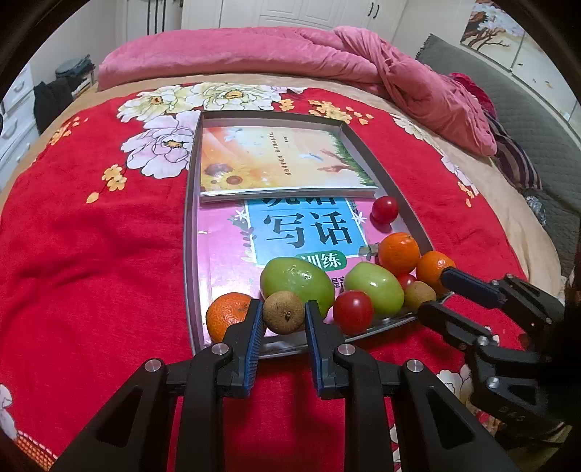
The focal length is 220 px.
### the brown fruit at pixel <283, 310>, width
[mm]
Best guess: 21 millimetres.

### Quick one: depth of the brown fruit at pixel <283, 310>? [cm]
Around 10.9 centimetres.

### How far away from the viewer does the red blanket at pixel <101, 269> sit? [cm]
Roughly 15.2 centimetres from the viewpoint.

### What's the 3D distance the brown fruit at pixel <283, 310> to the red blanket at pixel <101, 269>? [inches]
approx 6.8 inches

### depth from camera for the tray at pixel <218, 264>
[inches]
About 6.8 inches from the camera.

